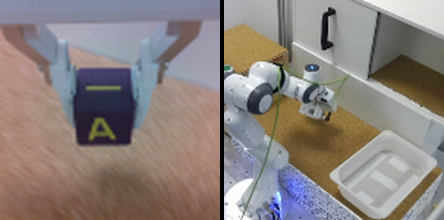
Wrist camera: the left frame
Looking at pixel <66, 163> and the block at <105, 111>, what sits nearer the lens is the block at <105, 111>.
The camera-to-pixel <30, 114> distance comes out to 27.4 cm.
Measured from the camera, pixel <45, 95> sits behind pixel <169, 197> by 5.7 cm.
